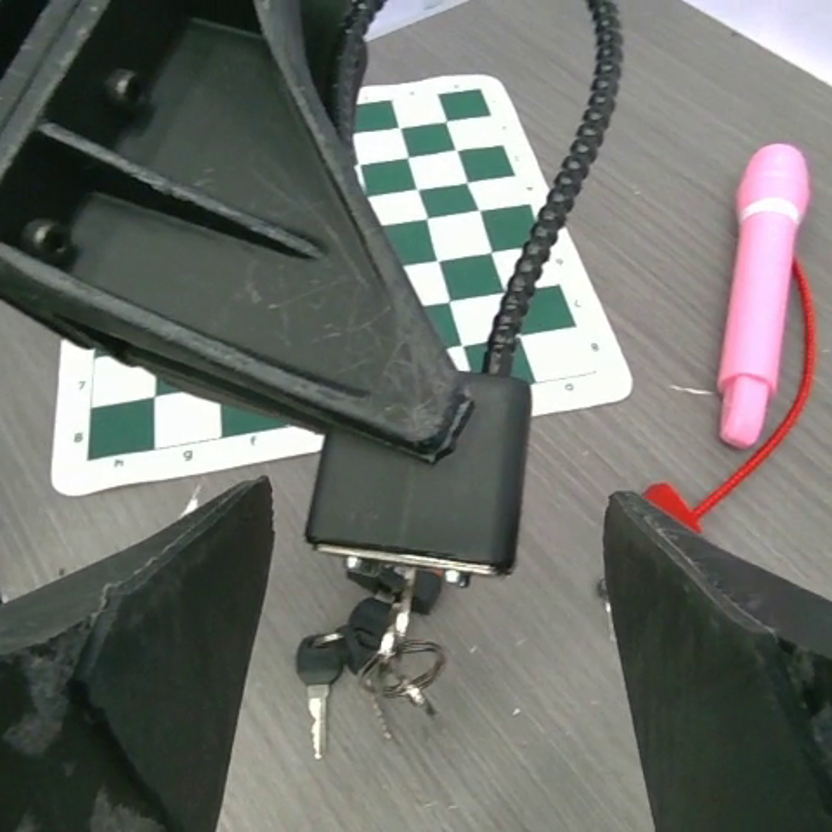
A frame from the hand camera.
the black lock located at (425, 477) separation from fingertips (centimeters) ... 3.4
